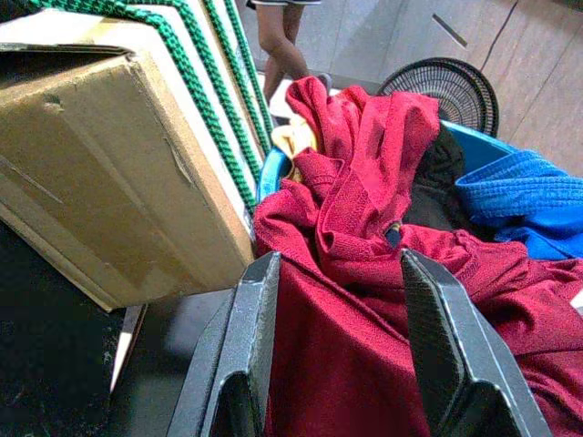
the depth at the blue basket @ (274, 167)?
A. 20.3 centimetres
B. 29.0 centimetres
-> B
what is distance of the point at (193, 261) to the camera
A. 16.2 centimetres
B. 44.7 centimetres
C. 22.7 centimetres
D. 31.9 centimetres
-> C
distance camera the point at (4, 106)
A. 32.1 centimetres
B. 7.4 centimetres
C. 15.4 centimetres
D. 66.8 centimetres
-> C
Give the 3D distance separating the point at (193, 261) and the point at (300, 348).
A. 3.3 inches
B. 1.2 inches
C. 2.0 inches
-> A
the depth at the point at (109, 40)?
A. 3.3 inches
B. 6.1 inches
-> B
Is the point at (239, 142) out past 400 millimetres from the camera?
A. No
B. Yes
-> A
